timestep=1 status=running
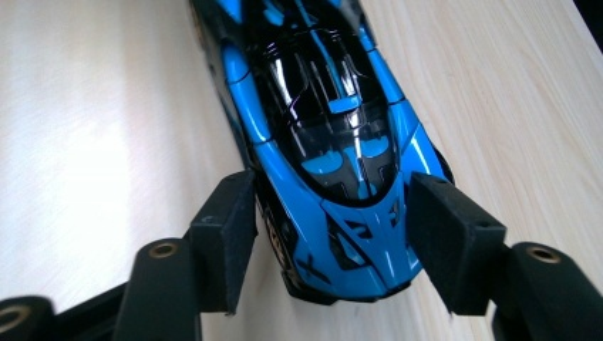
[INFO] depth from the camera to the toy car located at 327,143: 86 mm
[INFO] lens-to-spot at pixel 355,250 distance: 87 mm
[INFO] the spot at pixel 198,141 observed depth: 151 mm
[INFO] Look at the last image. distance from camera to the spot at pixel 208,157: 150 mm
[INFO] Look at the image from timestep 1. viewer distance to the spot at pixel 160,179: 140 mm
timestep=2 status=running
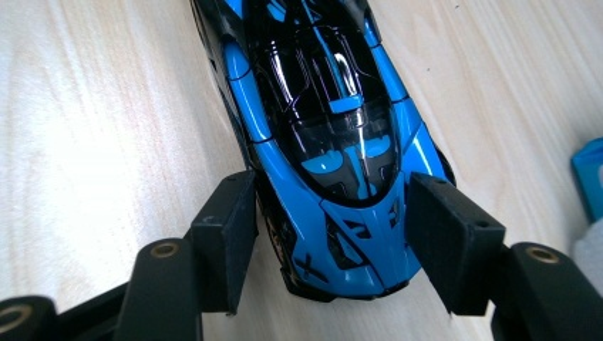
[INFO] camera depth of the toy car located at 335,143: 86 mm
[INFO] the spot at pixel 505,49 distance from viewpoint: 183 mm
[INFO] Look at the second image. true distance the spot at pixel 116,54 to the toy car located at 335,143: 95 mm
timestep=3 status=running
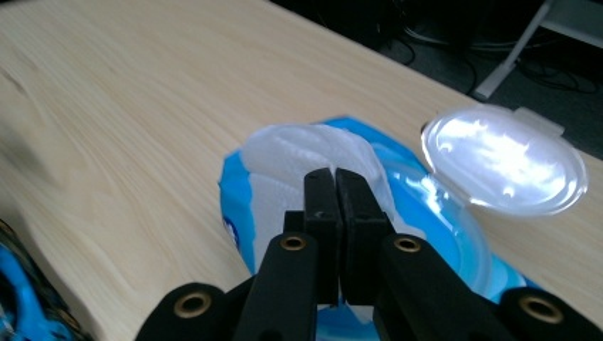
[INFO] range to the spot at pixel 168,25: 416 mm
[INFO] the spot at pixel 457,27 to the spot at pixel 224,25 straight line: 1601 mm
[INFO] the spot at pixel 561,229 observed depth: 253 mm
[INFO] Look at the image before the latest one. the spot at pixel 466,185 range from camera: 146 mm
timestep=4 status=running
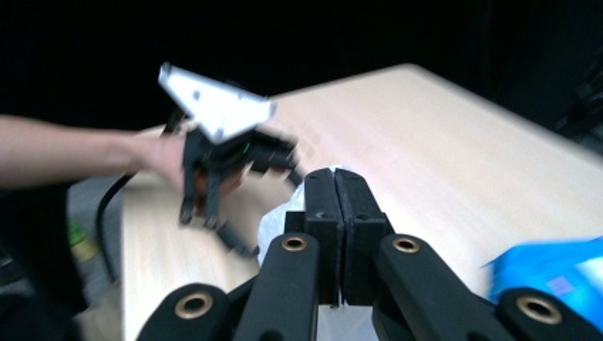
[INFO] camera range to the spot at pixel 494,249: 319 mm
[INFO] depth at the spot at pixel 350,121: 522 mm
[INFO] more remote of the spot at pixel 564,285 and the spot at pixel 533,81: The spot at pixel 533,81
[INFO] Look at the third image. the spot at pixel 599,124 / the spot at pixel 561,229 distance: 1779 mm
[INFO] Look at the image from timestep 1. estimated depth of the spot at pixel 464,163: 199 mm
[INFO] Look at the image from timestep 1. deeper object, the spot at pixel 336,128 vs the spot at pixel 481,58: The spot at pixel 481,58
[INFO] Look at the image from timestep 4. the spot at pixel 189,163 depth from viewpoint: 280 mm
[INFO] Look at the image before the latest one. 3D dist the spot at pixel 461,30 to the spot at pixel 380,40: 408 mm
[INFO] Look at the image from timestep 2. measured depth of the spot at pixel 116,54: 118 mm
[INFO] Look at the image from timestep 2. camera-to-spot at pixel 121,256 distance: 100 mm
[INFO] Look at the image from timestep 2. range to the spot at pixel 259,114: 88 mm
